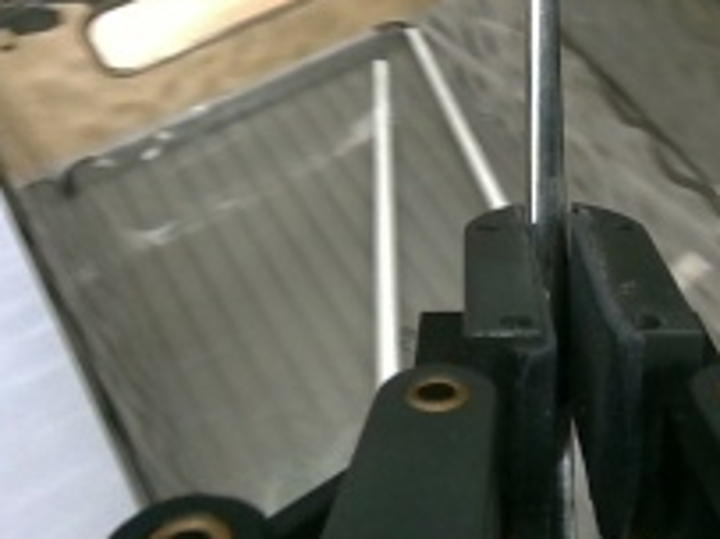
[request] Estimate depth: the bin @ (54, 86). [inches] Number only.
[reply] 11.0
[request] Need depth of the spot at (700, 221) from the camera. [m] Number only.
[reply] 0.261
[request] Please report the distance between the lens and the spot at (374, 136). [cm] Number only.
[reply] 29.5
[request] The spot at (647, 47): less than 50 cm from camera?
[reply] yes
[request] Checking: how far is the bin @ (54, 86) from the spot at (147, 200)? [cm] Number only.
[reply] 4.8
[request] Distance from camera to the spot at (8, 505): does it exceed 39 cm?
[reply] no
